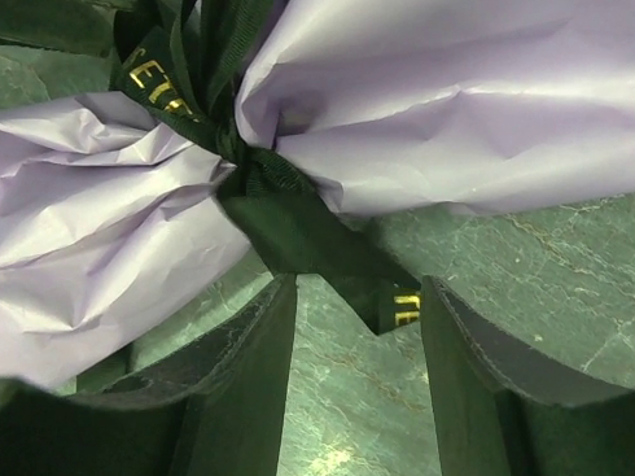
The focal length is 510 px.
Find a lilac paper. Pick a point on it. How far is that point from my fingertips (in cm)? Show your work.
Where the fingertips would meet: at (357, 290), depth ~ 14.9 cm
Lilac paper: at (91, 227), depth ~ 17.0 cm
Forward = object depth - fingertip depth = 17.0 - 14.9 = 2.1 cm
Right of the fingertips ~ -9.0 cm
Down from the fingertips ~ -1.8 cm
Total distance = sqrt(forward**2 + right**2 + down**2) = sqrt(2.1**2 + (-9.0)**2 + (-1.8)**2) = 9.4 cm
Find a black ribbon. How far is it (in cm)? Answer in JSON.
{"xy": [178, 69], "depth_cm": 15.8}
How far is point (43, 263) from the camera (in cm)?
17.4
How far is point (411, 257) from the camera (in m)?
0.218
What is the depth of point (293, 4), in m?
0.140
